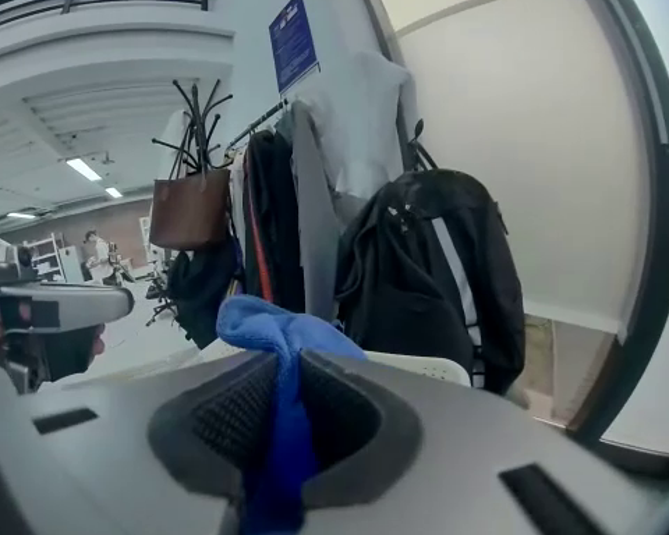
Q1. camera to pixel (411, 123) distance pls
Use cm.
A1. Approximately 43.2 cm.

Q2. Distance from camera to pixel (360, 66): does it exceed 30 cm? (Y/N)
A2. Y.

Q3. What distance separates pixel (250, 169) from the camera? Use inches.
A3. Approximately 21.3 in.

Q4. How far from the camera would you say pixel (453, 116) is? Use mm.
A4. Approximately 691 mm.

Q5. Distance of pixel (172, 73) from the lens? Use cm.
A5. Approximately 87.7 cm.

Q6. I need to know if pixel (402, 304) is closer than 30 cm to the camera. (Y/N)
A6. N.

